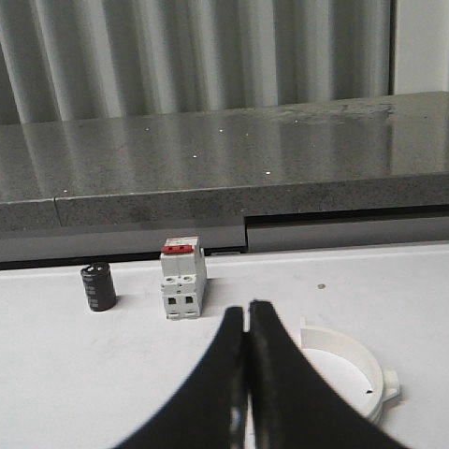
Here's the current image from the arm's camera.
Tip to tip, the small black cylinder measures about 2.1 inches.
